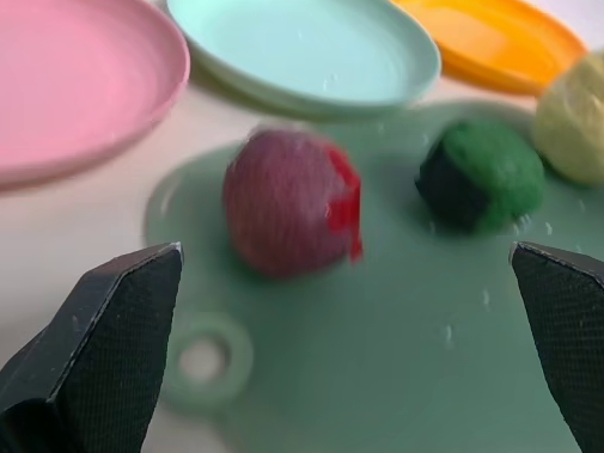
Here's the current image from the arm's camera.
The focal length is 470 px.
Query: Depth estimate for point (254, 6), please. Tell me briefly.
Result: I'd estimate 361 mm.
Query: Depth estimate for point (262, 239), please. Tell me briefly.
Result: I'd estimate 172 mm.
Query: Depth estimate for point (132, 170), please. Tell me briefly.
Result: I'd estimate 222 mm.
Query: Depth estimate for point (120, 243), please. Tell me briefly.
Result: I'd estimate 193 mm.
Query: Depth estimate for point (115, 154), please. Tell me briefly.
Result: I'd estimate 220 mm.
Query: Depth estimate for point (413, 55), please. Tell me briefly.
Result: I'd estimate 355 mm.
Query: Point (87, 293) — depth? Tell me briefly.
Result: Somewhere near 71 mm.
